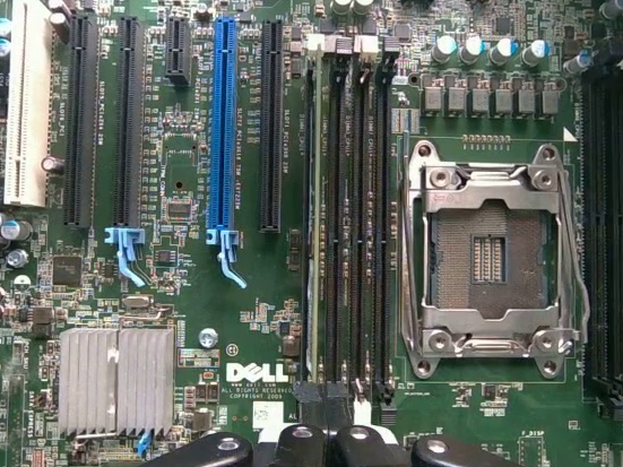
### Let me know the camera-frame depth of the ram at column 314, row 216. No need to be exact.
189 millimeters

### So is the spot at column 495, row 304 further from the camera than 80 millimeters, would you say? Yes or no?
yes

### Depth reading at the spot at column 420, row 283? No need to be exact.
195 millimeters

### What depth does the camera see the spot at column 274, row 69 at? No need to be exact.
191 millimeters

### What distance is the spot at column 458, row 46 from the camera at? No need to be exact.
202 millimeters

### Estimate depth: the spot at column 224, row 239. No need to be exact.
181 millimeters

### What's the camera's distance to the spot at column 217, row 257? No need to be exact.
179 millimeters

